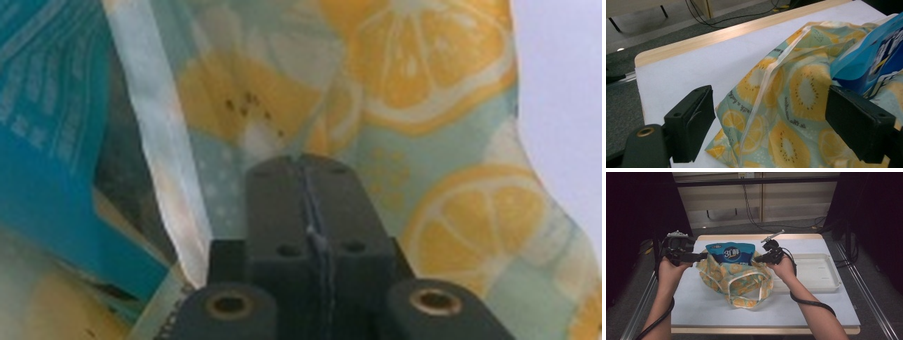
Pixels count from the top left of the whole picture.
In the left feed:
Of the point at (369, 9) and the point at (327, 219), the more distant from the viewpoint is the point at (369, 9).
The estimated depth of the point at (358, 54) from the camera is 14.2 cm.
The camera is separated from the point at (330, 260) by 8.1 cm.
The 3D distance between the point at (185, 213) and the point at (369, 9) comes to 7.4 cm.
